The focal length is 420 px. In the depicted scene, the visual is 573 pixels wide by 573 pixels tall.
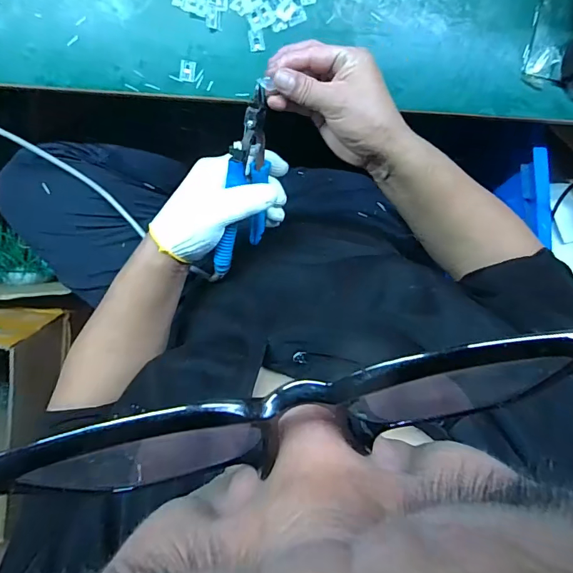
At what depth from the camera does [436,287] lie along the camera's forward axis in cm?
33.9

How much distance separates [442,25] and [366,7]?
3.41 inches

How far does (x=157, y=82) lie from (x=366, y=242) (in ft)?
0.941

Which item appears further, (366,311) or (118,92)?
(118,92)

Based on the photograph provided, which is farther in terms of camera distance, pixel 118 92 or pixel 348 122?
pixel 118 92

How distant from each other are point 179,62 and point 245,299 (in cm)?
26.5

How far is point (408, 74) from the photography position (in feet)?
1.459

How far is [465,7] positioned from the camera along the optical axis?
430 mm

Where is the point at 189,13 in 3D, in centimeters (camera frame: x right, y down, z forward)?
(-10.2, -28.8, 42.6)

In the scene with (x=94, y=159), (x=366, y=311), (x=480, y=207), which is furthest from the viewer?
(x=94, y=159)

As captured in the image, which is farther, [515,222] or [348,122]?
[515,222]

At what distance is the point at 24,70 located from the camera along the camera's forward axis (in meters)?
0.434

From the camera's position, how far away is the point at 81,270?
59.4 centimetres

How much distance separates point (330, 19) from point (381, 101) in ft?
0.467

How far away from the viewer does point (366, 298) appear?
0.351 metres

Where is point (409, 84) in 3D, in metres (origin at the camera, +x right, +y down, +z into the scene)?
(0.138, -0.227, 0.447)

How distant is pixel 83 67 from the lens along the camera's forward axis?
0.436 meters

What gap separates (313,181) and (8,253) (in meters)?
0.682

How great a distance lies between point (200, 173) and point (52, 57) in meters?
0.200

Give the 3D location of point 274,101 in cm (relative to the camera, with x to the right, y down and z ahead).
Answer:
(-1.0, -17.4, 38.1)

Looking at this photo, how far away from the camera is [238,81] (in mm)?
445

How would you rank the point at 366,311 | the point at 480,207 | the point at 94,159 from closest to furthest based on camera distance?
the point at 366,311, the point at 480,207, the point at 94,159

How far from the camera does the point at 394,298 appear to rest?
34.0cm
